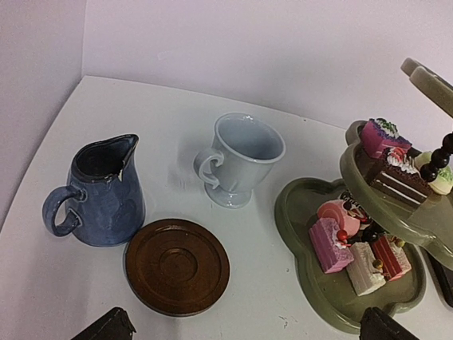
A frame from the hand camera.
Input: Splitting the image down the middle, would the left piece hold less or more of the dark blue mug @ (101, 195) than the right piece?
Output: more
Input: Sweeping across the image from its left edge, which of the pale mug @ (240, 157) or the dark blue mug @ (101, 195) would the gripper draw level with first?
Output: the dark blue mug
